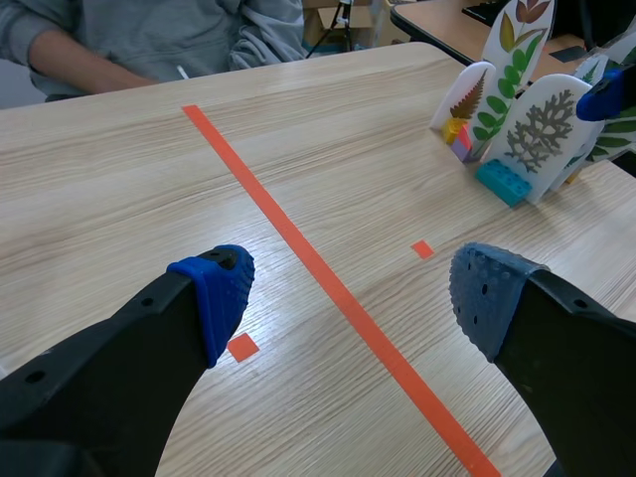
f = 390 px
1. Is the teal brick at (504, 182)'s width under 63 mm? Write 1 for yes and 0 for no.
1
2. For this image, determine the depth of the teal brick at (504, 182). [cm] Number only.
50
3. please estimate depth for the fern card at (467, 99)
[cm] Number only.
53
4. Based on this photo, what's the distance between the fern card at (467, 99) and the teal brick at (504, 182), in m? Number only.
0.13
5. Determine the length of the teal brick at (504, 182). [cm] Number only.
7
